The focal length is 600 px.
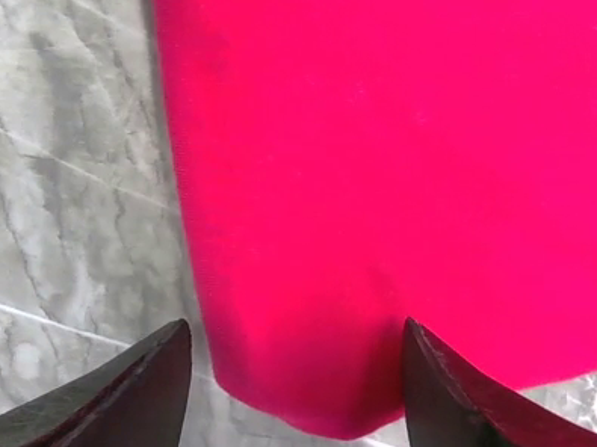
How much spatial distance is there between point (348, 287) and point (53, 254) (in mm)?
76

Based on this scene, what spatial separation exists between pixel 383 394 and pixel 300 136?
0.078m

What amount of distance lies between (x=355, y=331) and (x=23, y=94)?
0.334ft

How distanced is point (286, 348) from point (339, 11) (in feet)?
0.282

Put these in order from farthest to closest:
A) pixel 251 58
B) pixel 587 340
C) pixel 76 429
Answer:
pixel 587 340, pixel 251 58, pixel 76 429

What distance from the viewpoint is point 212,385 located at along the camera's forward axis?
16.6cm

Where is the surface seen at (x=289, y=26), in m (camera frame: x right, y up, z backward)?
(-0.002, 0.045, -0.140)

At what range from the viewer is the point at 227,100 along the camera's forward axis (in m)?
0.143

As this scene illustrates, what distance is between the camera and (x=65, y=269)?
151 mm

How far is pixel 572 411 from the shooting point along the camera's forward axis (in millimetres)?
191

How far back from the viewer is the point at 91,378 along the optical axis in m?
0.104

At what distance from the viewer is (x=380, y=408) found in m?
0.171

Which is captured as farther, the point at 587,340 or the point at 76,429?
the point at 587,340

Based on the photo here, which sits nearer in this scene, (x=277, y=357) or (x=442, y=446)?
(x=442, y=446)

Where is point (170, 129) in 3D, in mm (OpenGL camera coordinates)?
(-31, 23, -147)

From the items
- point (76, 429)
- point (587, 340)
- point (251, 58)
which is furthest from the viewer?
point (587, 340)

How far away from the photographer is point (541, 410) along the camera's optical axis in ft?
0.289

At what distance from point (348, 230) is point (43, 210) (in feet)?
0.250

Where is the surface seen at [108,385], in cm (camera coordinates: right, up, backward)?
(-3.2, -2.7, -9.8)

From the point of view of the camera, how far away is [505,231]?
162 mm

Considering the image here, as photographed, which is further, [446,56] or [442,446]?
[446,56]

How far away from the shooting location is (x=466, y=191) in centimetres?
15.7

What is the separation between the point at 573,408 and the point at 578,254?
0.194 ft
